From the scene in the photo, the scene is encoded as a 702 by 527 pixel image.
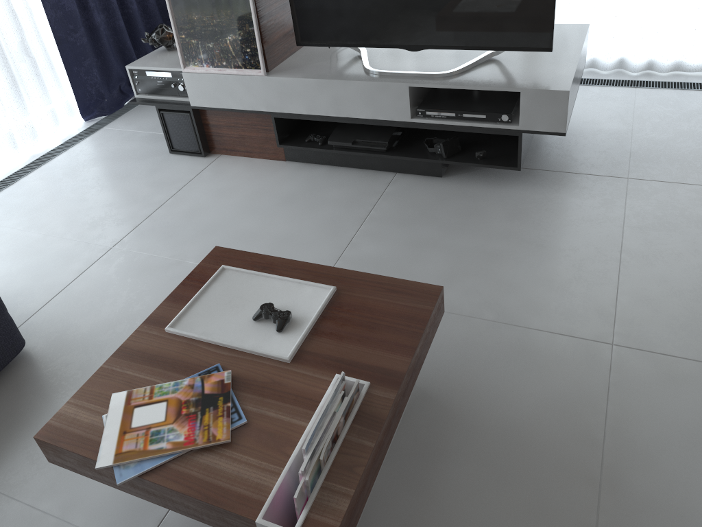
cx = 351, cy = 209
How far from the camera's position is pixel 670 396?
1.76 m

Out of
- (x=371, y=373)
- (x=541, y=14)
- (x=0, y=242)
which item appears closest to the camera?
(x=371, y=373)

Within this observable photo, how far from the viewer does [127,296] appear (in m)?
2.44

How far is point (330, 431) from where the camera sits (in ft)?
4.39

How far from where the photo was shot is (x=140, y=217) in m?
2.95

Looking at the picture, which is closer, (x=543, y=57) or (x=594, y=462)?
(x=594, y=462)

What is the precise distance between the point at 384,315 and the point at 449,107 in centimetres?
131

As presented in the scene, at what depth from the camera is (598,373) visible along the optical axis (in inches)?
73.2

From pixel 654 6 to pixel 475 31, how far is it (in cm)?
154

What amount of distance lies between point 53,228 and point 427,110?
189cm

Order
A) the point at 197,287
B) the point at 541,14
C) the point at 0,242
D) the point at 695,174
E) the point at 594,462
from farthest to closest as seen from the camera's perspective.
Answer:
the point at 0,242
the point at 695,174
the point at 541,14
the point at 197,287
the point at 594,462

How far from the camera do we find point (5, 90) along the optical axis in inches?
140

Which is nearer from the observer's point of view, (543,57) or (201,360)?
(201,360)

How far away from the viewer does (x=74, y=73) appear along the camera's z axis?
13.0 feet

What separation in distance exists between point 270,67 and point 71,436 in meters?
2.02

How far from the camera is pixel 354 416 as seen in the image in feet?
4.63

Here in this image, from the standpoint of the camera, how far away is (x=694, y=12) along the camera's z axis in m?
3.43

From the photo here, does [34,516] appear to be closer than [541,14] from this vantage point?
Yes

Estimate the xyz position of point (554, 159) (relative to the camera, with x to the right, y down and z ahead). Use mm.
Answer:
(1001, -245, 2972)

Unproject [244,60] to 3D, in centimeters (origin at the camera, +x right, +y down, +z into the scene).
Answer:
(-52, -73, 298)

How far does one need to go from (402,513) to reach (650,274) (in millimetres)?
1279

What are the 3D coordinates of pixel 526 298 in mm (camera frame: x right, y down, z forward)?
(628, 320, 2171)

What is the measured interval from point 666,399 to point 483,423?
1.75ft
